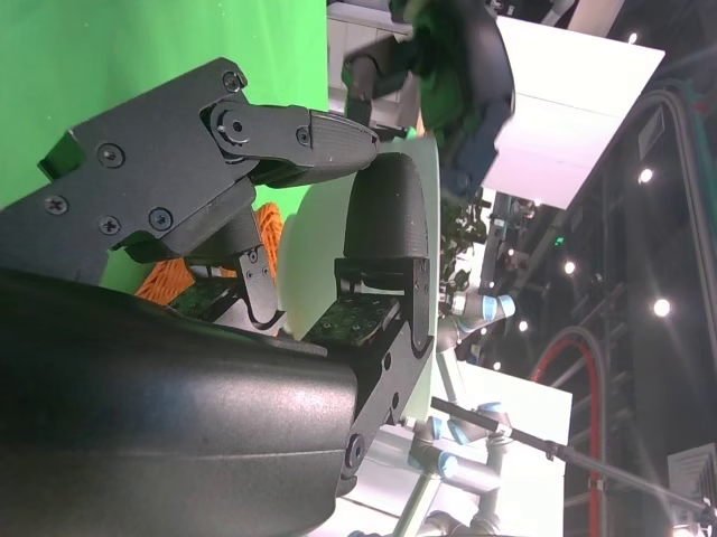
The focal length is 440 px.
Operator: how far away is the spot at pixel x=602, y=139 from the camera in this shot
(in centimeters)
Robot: 248 centimetres
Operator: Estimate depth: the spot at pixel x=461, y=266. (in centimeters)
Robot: 516 centimetres
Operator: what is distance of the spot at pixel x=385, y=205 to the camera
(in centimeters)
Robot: 16 centimetres
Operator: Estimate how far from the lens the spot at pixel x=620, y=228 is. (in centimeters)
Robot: 468 centimetres
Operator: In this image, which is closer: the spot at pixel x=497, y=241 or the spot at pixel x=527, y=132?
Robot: the spot at pixel x=527, y=132
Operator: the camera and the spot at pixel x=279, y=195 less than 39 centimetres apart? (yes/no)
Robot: no
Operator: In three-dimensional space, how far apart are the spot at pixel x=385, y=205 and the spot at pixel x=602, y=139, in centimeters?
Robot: 279 centimetres
